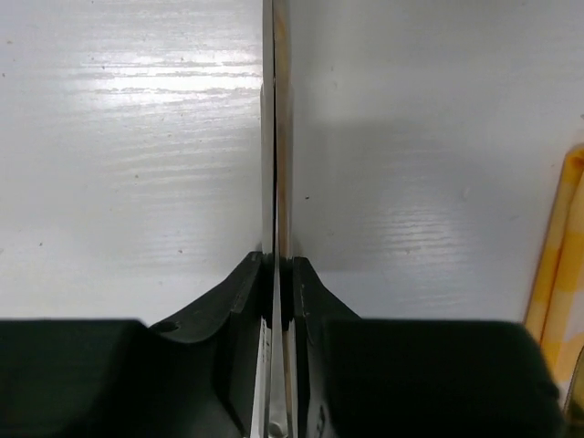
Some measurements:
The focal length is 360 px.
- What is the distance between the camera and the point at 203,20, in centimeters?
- 11.6 centimeters
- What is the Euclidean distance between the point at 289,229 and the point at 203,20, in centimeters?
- 7.9 centimeters
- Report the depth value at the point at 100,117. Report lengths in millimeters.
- 129 millimeters
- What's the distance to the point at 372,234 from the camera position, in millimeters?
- 145 millimeters
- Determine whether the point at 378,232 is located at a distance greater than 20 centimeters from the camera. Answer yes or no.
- no
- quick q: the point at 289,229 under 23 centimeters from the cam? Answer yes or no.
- yes
